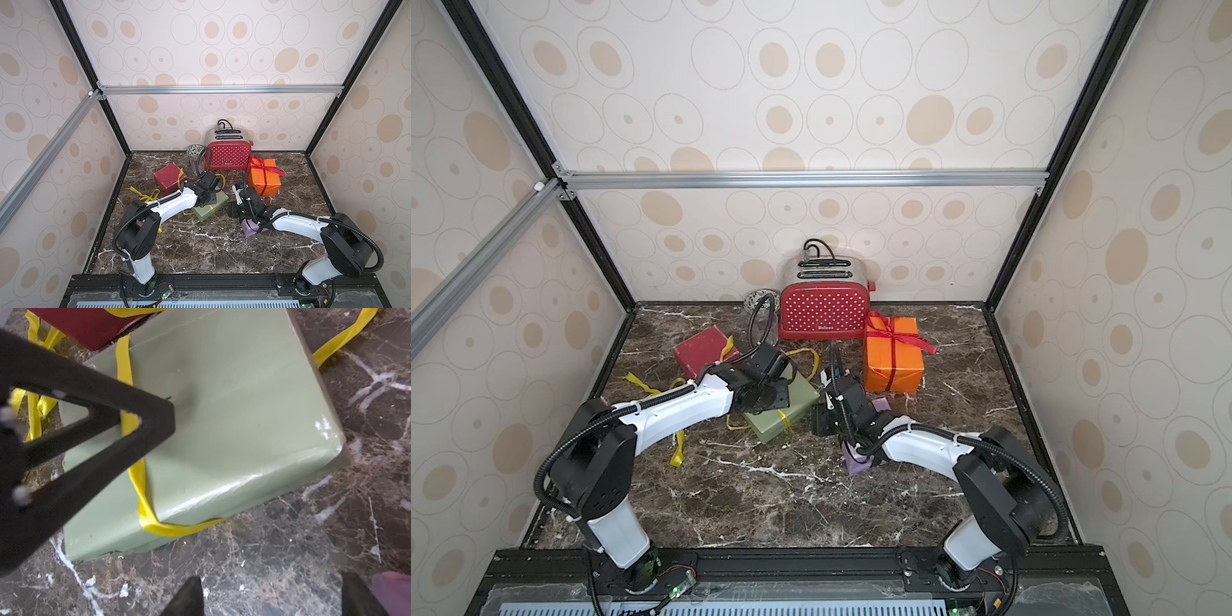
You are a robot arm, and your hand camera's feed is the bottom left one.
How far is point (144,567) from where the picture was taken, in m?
0.235
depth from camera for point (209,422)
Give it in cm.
14.6
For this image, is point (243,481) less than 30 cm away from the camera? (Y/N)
Y
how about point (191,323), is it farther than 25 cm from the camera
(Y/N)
N
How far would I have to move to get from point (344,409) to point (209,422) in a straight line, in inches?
3.7
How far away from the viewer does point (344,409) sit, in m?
0.164
